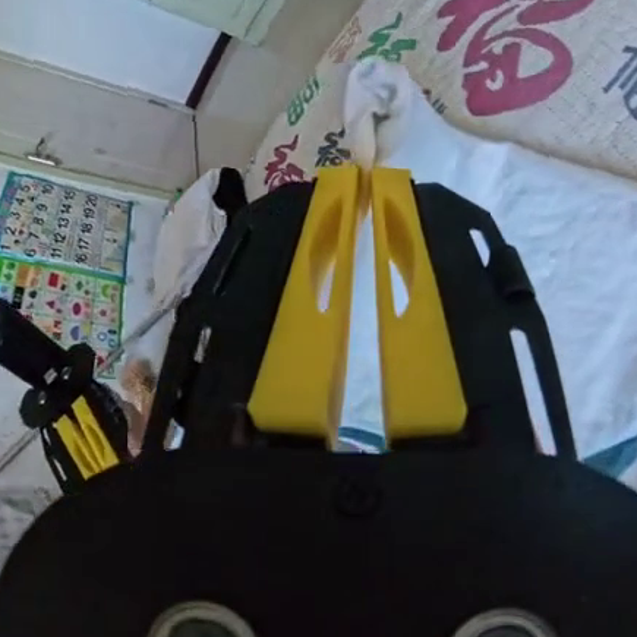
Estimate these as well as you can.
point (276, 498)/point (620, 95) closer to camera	Point (276, 498)
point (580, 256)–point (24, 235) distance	2293 mm
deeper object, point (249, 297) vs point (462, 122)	Point (462, 122)
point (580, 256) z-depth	277 mm
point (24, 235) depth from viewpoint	1790 mm
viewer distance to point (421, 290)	80 mm
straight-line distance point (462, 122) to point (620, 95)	166 mm
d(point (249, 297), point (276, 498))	40 mm
